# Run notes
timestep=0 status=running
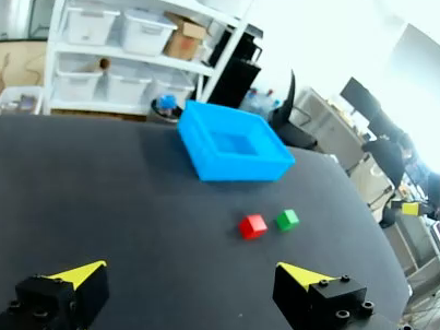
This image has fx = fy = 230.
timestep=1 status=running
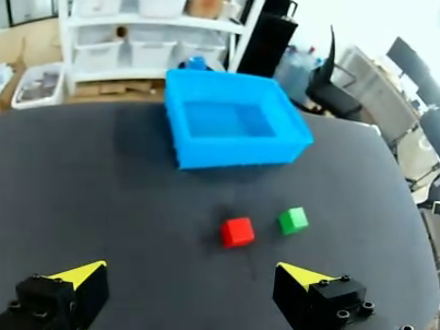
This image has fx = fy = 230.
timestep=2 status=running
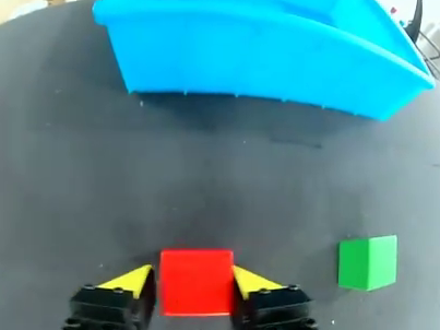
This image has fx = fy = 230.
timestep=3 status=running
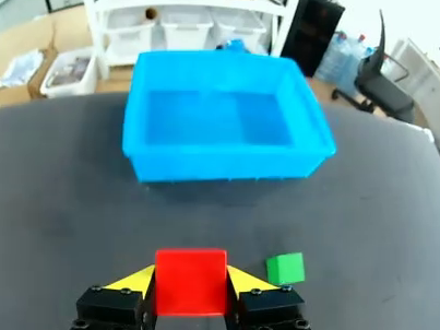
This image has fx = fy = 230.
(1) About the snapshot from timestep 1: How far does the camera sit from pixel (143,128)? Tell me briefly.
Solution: 36.8 cm.
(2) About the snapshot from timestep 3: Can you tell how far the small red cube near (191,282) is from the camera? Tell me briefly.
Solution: I'd say 10.0 cm.
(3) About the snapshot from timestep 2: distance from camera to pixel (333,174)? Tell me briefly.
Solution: About 14.6 cm from the camera.
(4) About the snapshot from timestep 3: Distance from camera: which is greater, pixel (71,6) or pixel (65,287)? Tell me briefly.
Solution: Pixel (71,6) is further away.
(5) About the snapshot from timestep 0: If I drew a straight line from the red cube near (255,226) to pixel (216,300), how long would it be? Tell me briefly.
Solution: Best guess: 13.7 cm.
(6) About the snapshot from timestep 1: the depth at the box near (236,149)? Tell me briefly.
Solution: Roughly 33.6 cm.
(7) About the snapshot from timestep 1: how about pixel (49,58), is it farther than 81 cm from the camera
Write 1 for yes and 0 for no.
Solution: 1
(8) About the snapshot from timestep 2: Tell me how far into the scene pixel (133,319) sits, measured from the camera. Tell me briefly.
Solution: Approximately 7.0 cm.
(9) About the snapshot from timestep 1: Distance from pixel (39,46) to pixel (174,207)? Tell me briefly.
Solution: It comes to 250.7 cm.
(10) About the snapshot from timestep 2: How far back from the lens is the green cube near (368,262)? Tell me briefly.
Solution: Maybe 10.1 cm.
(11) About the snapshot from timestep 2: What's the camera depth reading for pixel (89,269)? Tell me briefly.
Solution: 10.1 cm.
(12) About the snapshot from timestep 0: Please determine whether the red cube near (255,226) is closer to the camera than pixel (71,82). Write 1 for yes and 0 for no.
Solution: 1
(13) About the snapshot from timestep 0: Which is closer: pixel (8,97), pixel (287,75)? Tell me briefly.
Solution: Going with pixel (8,97).
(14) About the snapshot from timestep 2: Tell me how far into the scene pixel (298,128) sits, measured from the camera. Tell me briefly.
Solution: The depth is 15.2 cm.
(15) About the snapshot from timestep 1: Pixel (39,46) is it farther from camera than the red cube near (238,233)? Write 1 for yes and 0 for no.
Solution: 1
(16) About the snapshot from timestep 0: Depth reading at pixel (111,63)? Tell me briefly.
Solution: About 131.5 cm.
